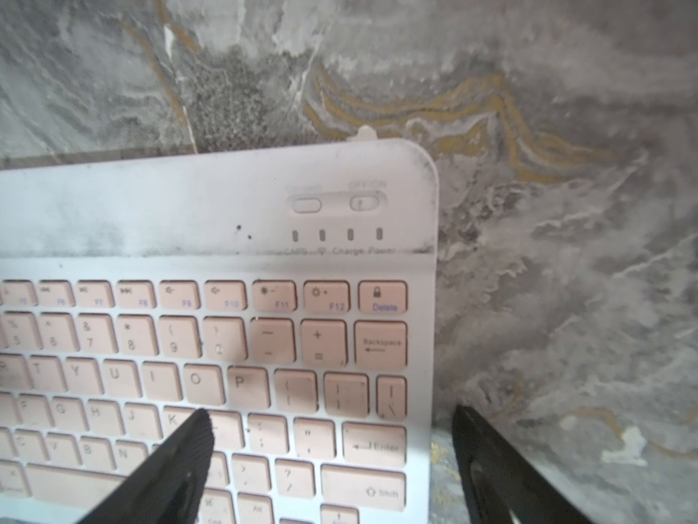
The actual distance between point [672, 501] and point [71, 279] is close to 8.1 in.
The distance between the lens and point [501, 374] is 3.6 in.
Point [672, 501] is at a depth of 3.7 in.
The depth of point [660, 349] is 3.3 in.
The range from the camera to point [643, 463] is 3.6 in.
